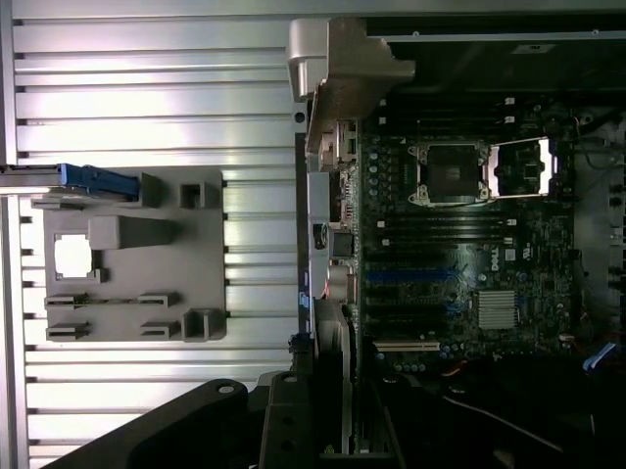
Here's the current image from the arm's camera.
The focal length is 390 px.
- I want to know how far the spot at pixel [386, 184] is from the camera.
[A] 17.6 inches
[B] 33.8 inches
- A
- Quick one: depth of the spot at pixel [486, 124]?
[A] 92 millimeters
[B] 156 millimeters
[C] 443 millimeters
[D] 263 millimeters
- C
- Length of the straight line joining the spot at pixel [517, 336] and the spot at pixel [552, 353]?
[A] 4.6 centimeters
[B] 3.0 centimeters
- A
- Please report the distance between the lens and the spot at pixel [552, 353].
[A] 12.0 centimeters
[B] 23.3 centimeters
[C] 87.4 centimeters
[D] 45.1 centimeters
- D
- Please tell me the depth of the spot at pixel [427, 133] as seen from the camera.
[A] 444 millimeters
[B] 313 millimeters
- A
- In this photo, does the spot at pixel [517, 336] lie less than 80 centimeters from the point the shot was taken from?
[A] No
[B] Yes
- B
